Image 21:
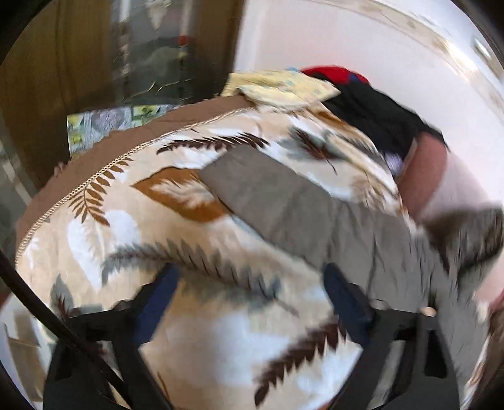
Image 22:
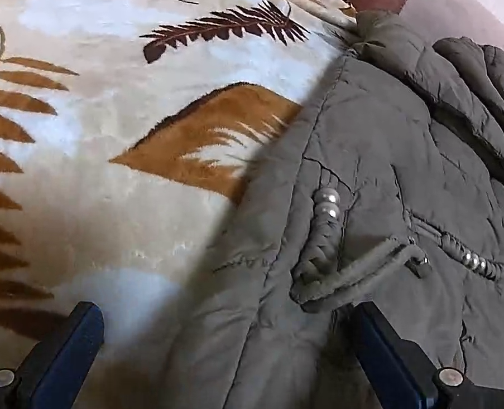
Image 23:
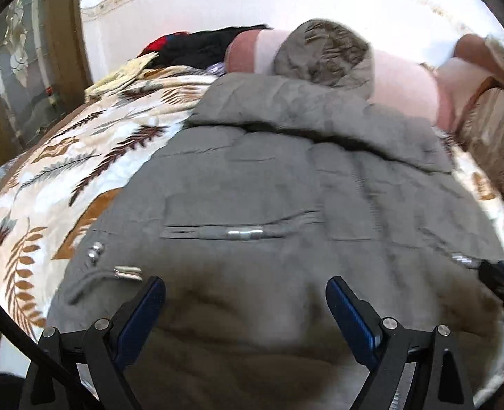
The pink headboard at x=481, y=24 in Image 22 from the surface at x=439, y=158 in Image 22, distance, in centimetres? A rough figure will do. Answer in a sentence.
The pink headboard at x=481, y=24 in Image 22 and the surface at x=439, y=158 in Image 22 sit about 56 centimeters from each other.
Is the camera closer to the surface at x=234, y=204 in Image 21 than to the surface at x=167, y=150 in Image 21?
Yes.
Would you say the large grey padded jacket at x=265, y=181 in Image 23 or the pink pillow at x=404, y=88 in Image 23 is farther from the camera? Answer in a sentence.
Of the two, the large grey padded jacket at x=265, y=181 in Image 23 and the pink pillow at x=404, y=88 in Image 23, the farther is the pink pillow.
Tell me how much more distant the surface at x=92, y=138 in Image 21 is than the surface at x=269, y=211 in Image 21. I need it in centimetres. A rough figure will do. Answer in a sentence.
Measured from the camera, the surface at x=92, y=138 in Image 21 sits behind the surface at x=269, y=211 in Image 21 by 16 centimeters.
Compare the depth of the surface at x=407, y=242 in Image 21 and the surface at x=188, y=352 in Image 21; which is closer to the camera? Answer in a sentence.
Between the surface at x=407, y=242 in Image 21 and the surface at x=188, y=352 in Image 21, the one more in the foreground is the surface at x=188, y=352 in Image 21.
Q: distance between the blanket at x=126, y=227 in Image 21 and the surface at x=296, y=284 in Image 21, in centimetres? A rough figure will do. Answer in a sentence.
The estimated distance from the surface at x=296, y=284 in Image 21 to the blanket at x=126, y=227 in Image 21 is 23 centimeters.
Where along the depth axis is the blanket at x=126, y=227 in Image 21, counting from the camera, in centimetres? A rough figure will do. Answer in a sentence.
Looking through the camera, the blanket at x=126, y=227 in Image 21 is about 22 centimeters away.
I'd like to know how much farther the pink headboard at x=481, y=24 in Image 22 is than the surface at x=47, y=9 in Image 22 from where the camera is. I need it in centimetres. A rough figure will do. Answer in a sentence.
The depth gap between the surface at x=47, y=9 in Image 22 and the farther pink headboard at x=481, y=24 in Image 22 is 34 centimeters.
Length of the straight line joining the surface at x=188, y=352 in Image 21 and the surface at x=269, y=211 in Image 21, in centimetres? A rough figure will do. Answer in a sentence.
Measured in 3D, the distance from the surface at x=188, y=352 in Image 21 to the surface at x=269, y=211 in Image 21 is 21 centimeters.
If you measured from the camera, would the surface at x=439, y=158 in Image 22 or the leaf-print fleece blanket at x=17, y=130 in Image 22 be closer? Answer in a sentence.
In the comparison between the surface at x=439, y=158 in Image 22 and the leaf-print fleece blanket at x=17, y=130 in Image 22, the closer to the camera is the leaf-print fleece blanket at x=17, y=130 in Image 22.
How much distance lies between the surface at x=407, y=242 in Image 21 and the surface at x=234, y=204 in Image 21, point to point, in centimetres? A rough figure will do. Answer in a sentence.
The vector from the surface at x=407, y=242 in Image 21 to the surface at x=234, y=204 in Image 21 has a length of 27 centimeters.
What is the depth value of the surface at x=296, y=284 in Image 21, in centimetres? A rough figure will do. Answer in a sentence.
The estimated depth of the surface at x=296, y=284 in Image 21 from the camera is 22 centimeters.
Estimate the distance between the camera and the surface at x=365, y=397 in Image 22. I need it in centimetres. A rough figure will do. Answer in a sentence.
The estimated depth of the surface at x=365, y=397 in Image 22 from the camera is 9 centimeters.
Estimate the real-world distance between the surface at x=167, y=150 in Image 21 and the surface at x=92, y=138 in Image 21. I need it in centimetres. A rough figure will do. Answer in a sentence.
The distance of the surface at x=167, y=150 in Image 21 from the surface at x=92, y=138 in Image 21 is about 38 centimeters.
